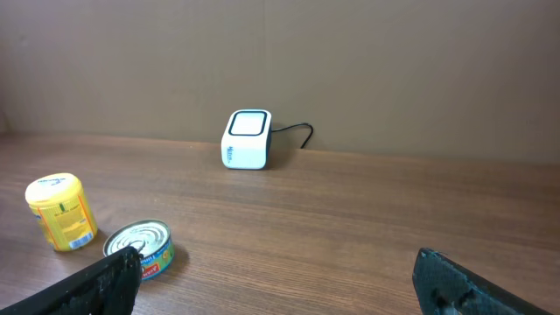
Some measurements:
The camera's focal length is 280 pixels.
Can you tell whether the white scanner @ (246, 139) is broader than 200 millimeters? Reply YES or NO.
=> NO
